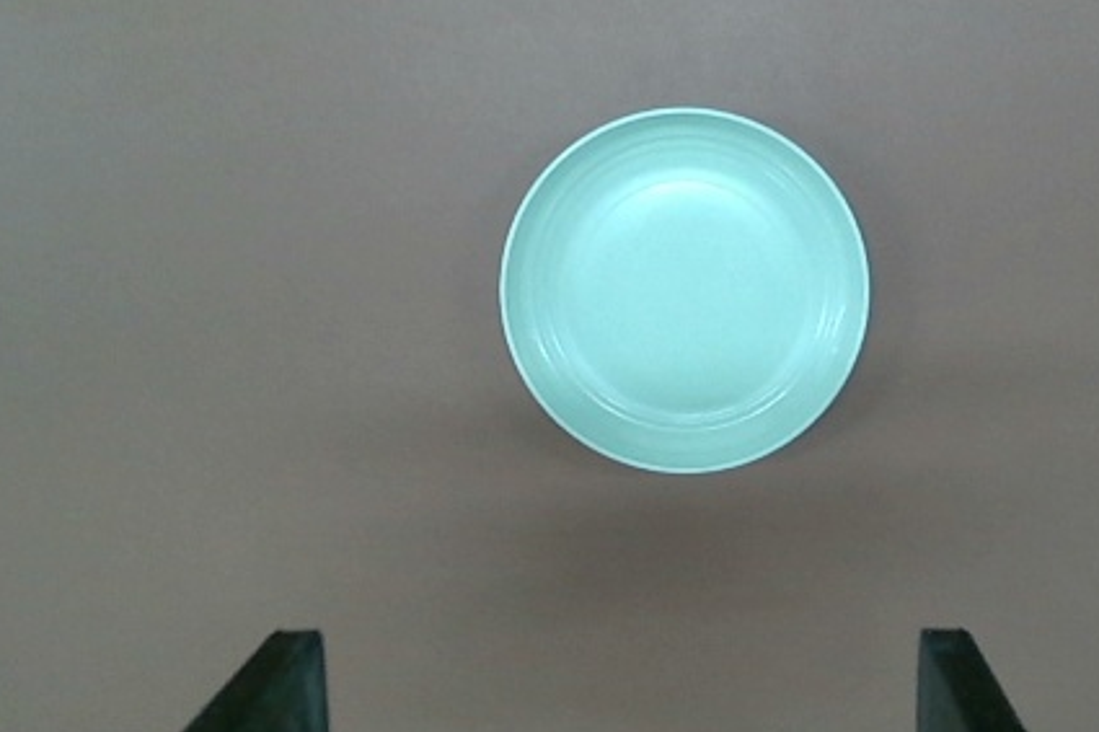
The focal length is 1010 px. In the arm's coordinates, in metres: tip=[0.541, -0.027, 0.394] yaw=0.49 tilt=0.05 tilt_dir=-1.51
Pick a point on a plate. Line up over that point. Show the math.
Plate: pixel (683, 259)
Going straight down, the gripper lands at: (684, 291)
Offset right in the picture: about 0.000 m
Offset up in the picture: about 0.018 m
Picture right, in the arm's axes = (cos(yaw), sin(yaw)) = (cos(0.49), sin(0.49)) = (0.882, 0.471)
Picture up, in the arm's axes = (-sin(yaw), cos(yaw)) = (-0.471, 0.882)
Move = offset right * picture right + offset up * picture up = 0.000 * (0.882, 0.471) + 0.018 * (-0.471, 0.882) = (-0.008, 0.016) m
Goal = tip + move = (0.541, -0.027) + (-0.008, 0.016) = (0.533, -0.011) m
Length of the move = sqrt((-0.008)^2 + 0.016^2) = 0.018 m
Lined up to begin with (within 0.02 m)? 0.018 < 0.02, so yes
